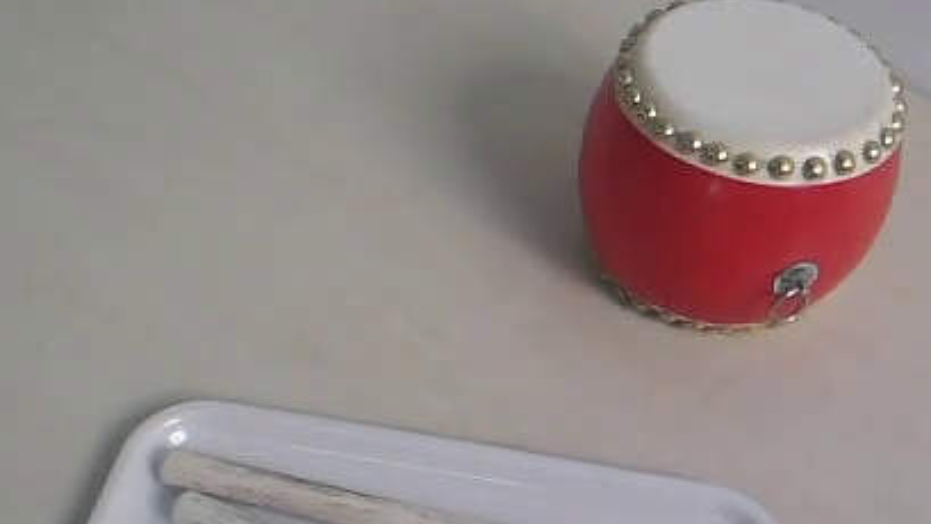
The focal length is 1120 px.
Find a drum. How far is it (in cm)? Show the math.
Position in the image: (747, 119)
Edge pixels: (712, 328), (766, 0)
Apparent size = sqrt((766 - 712)^2 + (328 - 0)^2) = 332 px
Physical size ≈ 14.5 cm
Depth = focal length * physical size / apparent size = 1120 * 14.5 / 332 = 48.9 cm
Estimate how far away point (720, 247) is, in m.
0.458
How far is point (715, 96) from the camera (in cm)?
45.2
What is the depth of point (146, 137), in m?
0.569
